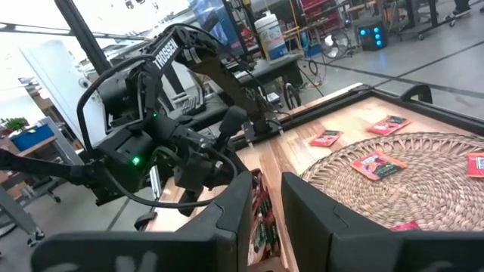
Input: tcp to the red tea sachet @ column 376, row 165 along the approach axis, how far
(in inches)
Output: 12.6 inches.
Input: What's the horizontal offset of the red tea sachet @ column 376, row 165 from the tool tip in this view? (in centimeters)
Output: Right 24.4 centimeters.
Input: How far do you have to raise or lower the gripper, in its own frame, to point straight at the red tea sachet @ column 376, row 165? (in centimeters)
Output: Down 15.7 centimeters.
